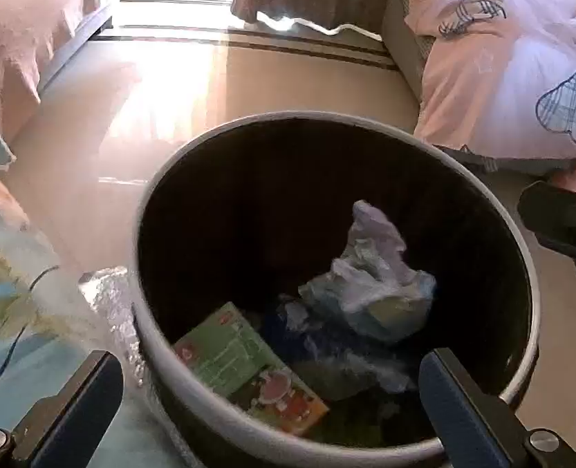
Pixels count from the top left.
distance camera to the point at (x=317, y=66): 1446 mm
farthest of the point at (x=22, y=147) and the point at (x=395, y=45): The point at (x=395, y=45)
spatial distance the point at (x=45, y=285) to the point at (x=22, y=147): 965 mm
